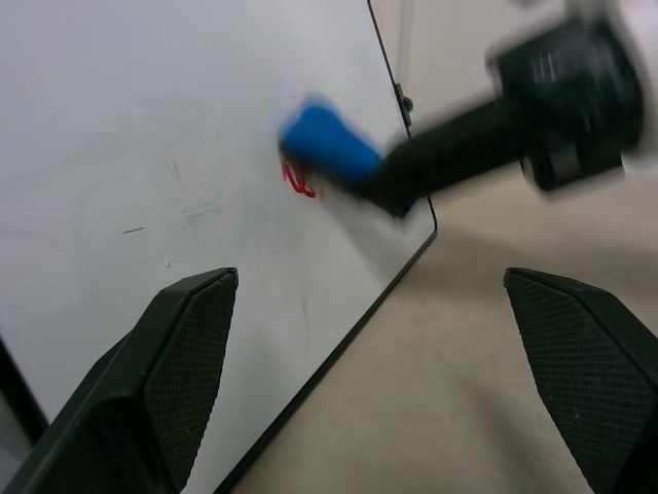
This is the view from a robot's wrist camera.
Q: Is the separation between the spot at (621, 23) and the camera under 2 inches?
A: No.
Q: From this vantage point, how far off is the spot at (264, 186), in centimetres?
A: 16.1 centimetres.
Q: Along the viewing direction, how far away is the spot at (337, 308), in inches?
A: 7.5 inches.
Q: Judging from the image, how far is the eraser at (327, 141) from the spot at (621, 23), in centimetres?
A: 10.4 centimetres.
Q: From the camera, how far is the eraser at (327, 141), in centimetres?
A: 16.9 centimetres.
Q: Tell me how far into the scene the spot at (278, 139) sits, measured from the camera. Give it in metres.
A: 0.172 metres.
